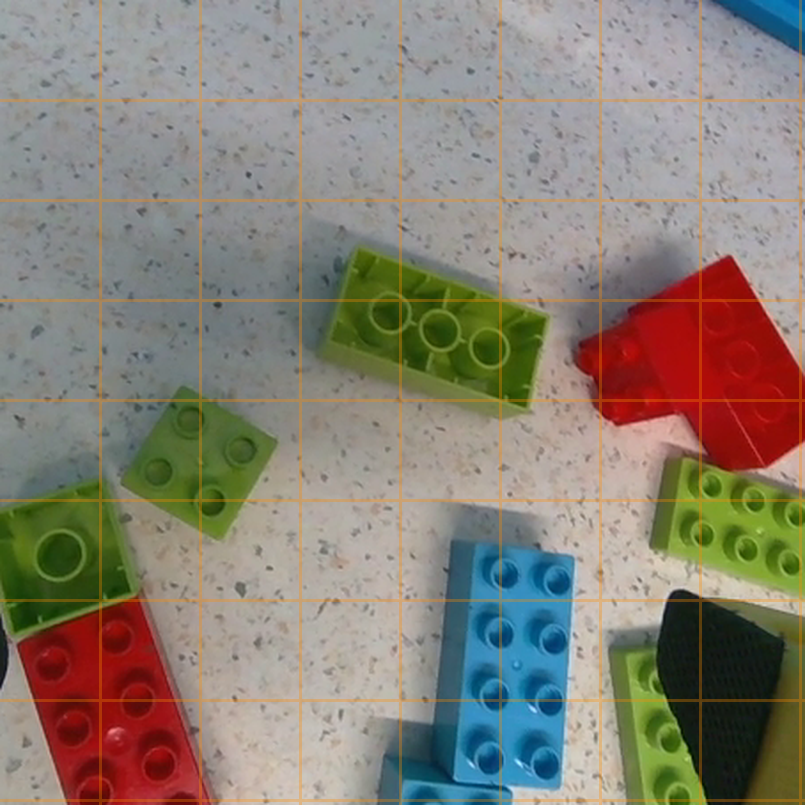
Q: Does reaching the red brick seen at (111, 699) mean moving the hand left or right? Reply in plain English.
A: Hmm, left.
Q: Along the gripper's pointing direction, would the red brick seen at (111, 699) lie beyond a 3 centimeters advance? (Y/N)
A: Y
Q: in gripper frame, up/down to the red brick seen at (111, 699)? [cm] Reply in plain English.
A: Just 7.8 centimeters down.
